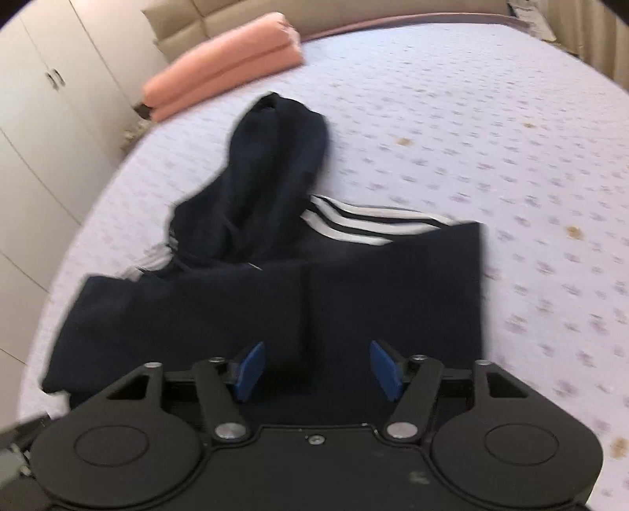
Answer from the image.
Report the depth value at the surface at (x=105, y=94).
The surface at (x=105, y=94) sits about 1.165 meters away.
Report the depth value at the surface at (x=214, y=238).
The surface at (x=214, y=238) sits about 0.372 meters away.
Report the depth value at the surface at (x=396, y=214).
The surface at (x=396, y=214) sits about 0.320 meters away.
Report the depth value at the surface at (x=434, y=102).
The surface at (x=434, y=102) sits about 0.479 meters away.
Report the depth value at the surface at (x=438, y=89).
The surface at (x=438, y=89) sits about 0.507 meters away.
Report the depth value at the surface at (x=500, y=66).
The surface at (x=500, y=66) sits about 0.538 meters away.
